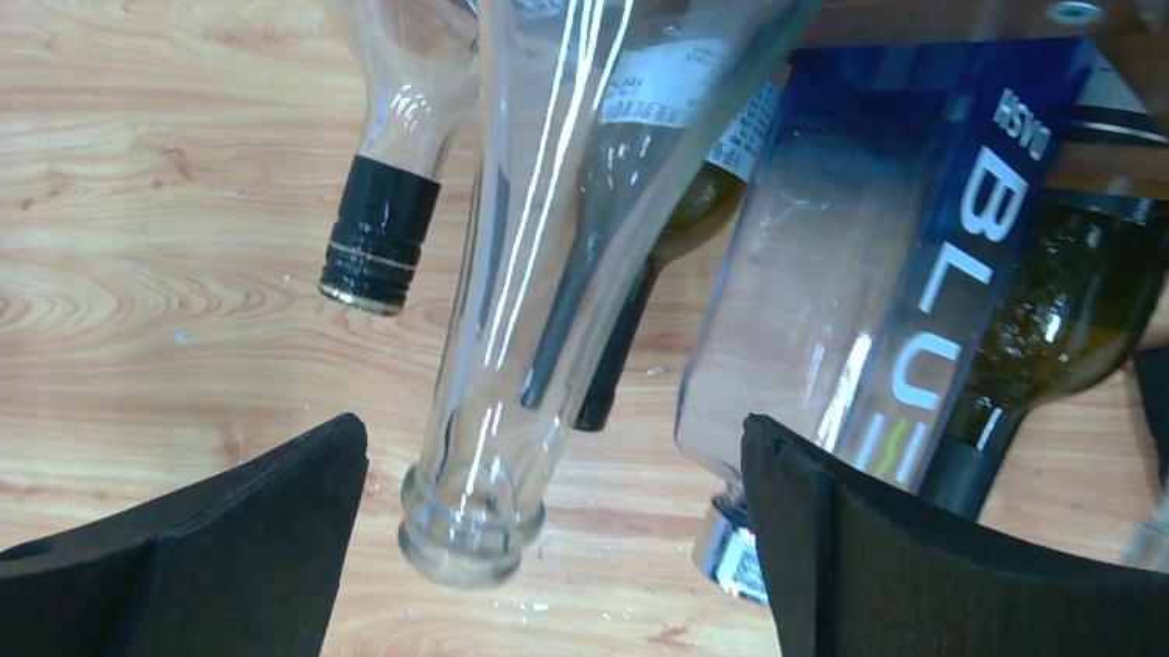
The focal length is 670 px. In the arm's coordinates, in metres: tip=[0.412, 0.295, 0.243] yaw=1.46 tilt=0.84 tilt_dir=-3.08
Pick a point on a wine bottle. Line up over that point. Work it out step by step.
Wine bottle: pixel (1087, 276)
Going straight down, the gripper lands at: (649, 364)
Error right in the image: about 0.158 m
Error up in the image: about 0.039 m
Image right, in the arm's axes = (cos(yaw), sin(yaw)) = (cos(1.46), sin(1.46)) = (0.111, 0.994)
Image up, in the arm's axes = (-sin(yaw), cos(yaw)) = (-0.994, 0.111)
Move = error right * image right + error up * image up = 0.158 * (0.111, 0.994) + 0.039 * (-0.994, 0.111) = (-0.021, 0.161) m
Goal = tip + move = (0.412, 0.295) + (-0.021, 0.161) = (0.391, 0.456) m
Distance to move = sqrt((-0.021)^2 + 0.161^2) = 0.162 m
Lined up before the move (within 0.02 m)? 0.162 >= 0.02, so no
